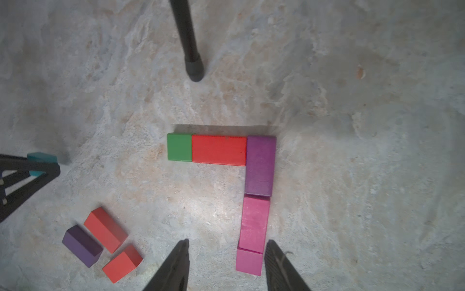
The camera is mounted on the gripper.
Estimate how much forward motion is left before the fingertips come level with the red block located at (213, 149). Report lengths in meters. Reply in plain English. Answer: Only counting the approach direction, the red block located at (213, 149) is forward of the fingertip plane by 0.100 m.
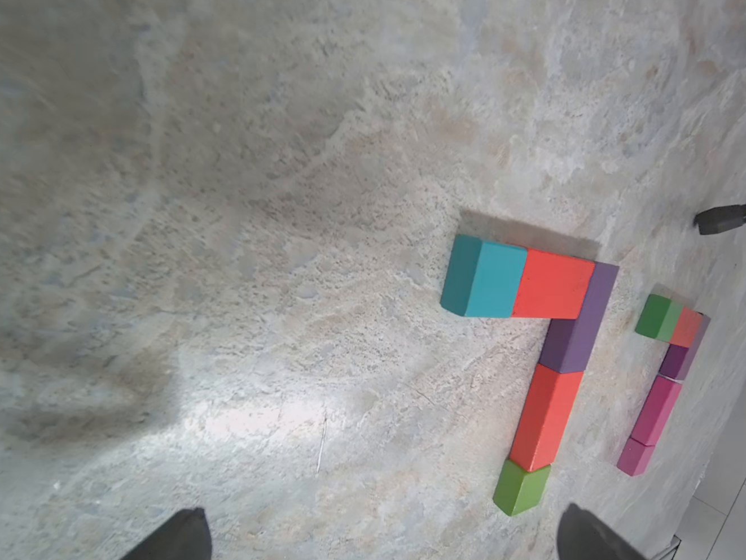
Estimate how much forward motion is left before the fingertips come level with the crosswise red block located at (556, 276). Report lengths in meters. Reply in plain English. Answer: Only counting the approach direction, the crosswise red block located at (556, 276) is forward of the fingertip plane by 0.102 m.
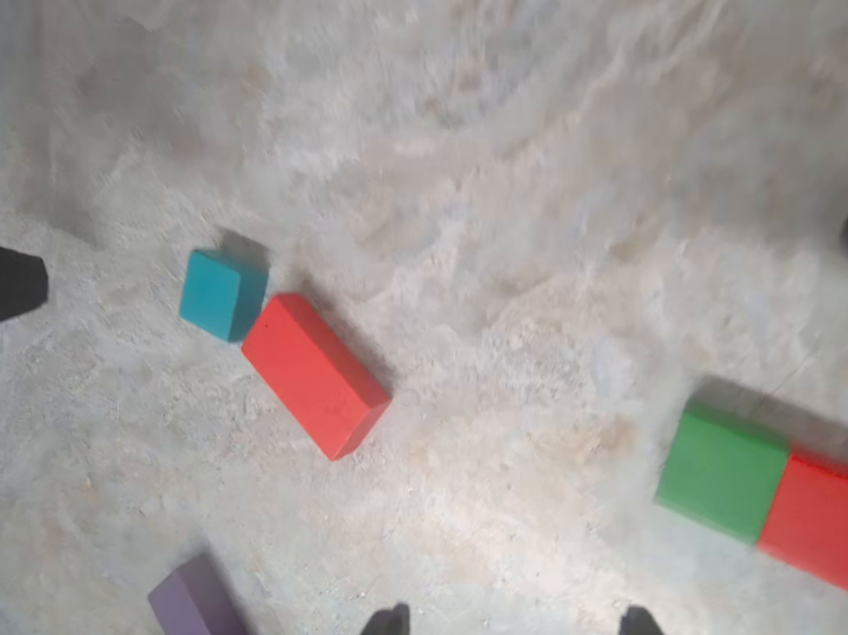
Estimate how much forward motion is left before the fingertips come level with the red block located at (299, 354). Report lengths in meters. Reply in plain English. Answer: Only counting the approach direction, the red block located at (299, 354) is forward of the fingertip plane by 0.137 m.
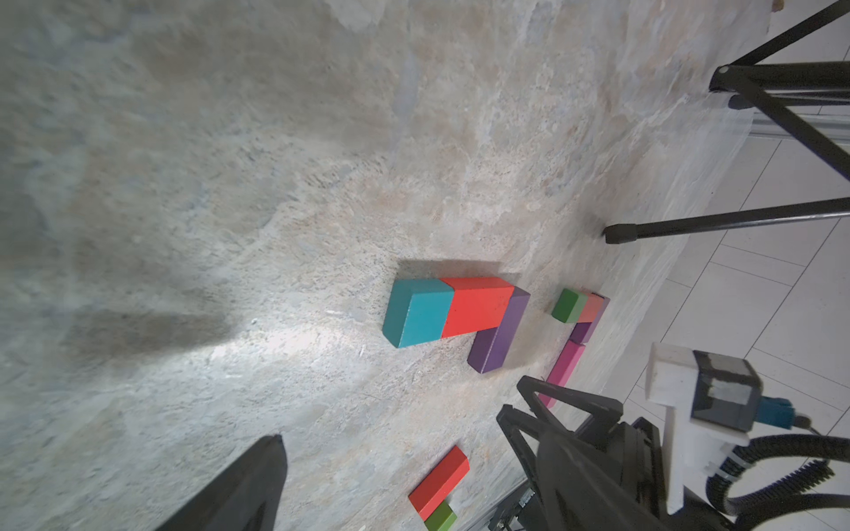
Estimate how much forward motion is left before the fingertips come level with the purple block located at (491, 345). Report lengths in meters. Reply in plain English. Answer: Only counting the approach direction, the purple block located at (491, 345) is forward of the fingertip plane by 0.103 m.
